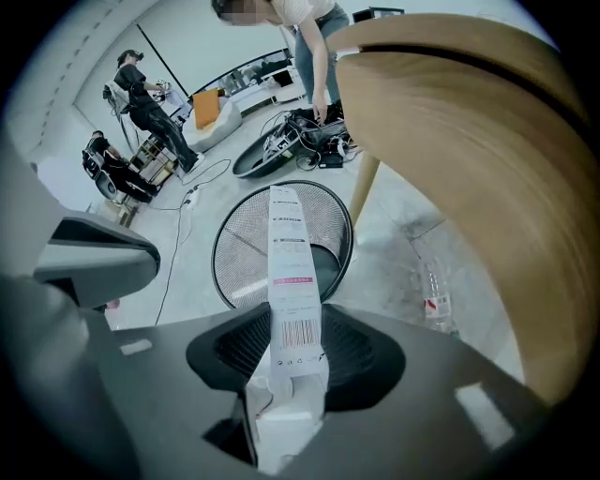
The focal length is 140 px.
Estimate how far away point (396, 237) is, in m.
0.40
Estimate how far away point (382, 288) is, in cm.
35.1
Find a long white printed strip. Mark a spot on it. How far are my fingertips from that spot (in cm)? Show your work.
Where the fingertips would meet: at (289, 303), depth ≈ 10.7 cm
Long white printed strip: at (296, 352), depth ≈ 8.9 cm
Forward = object depth - fingertip depth = 8.9 - 10.7 = -1.8 cm
Right of the fingertips ≈ 0.6 cm
Down from the fingertips ≈ 3.4 cm
Distance = √(forward² + right² + down²) = √((-1.8)² + 0.6² + 3.4²) = 3.9 cm
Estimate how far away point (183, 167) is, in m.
1.41
